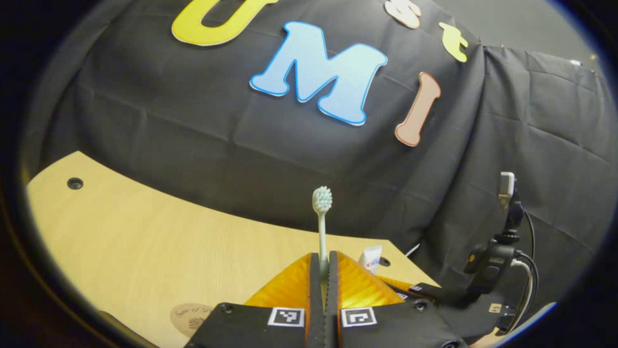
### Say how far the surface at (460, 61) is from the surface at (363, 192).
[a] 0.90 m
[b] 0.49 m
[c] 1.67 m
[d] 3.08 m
[a]

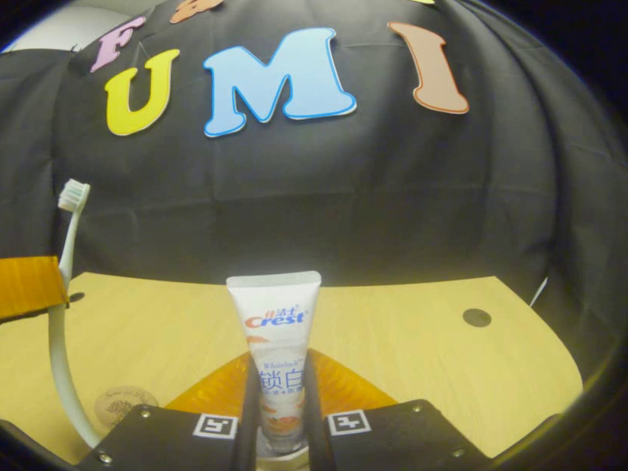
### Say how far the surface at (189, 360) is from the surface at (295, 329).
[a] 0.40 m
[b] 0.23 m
[b]

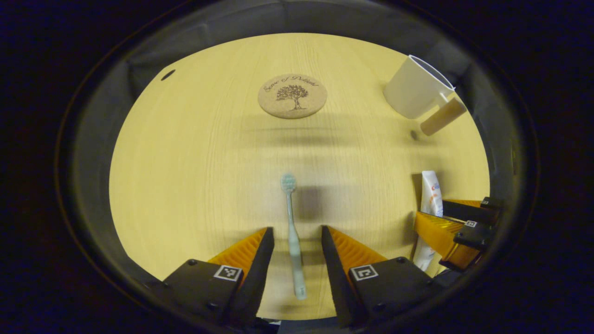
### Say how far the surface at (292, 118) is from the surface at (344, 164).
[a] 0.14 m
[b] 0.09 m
[b]

